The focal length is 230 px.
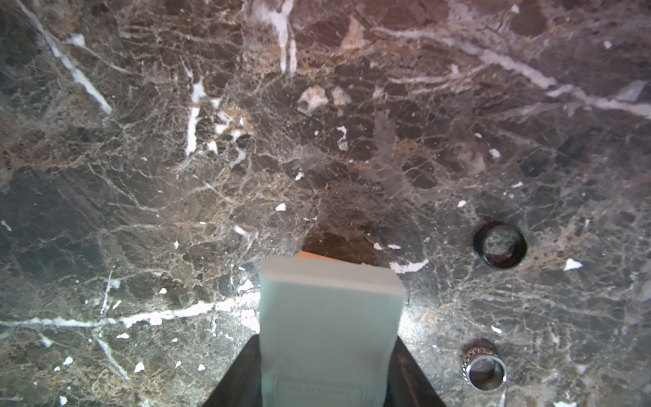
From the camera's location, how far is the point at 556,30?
11.1 centimetres

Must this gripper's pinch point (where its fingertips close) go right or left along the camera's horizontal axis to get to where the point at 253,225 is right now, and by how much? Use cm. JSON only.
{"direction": "left", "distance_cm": 4.2}

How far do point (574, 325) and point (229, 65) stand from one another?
235 mm

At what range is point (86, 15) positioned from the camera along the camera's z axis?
0.435 ft

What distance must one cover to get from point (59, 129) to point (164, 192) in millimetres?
77

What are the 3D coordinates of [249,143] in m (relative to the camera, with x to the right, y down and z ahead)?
(-0.042, -0.035, 0.132)

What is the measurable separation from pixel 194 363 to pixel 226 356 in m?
0.024

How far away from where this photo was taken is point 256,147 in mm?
132

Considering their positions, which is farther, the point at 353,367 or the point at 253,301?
the point at 253,301

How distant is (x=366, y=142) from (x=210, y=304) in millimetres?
134

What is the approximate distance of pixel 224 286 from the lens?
0.144 metres

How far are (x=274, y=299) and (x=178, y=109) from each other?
121 millimetres

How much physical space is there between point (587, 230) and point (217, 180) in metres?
0.204

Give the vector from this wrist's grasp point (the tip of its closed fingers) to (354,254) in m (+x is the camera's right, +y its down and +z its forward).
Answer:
(0.019, -0.026, 0.038)

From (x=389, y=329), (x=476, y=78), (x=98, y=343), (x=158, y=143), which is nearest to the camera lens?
(x=389, y=329)

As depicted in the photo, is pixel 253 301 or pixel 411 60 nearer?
pixel 411 60

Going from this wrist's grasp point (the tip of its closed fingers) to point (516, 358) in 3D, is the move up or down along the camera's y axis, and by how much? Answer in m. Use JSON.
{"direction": "down", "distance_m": 0.029}

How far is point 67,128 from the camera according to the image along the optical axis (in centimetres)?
14.2

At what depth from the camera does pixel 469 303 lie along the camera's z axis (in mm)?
130

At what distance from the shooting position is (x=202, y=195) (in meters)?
0.138

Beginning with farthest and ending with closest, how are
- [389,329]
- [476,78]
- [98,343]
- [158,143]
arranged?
[98,343] → [158,143] → [476,78] → [389,329]

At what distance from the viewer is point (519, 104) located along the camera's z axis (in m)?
0.116

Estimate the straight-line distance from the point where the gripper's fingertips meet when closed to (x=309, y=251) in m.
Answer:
0.050

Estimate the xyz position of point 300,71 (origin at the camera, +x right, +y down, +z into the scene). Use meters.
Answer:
(-0.012, -0.070, 0.125)

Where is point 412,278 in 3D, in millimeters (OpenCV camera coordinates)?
(52, 37, 132)

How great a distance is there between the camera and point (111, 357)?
0.518 feet

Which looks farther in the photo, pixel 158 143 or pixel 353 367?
pixel 158 143
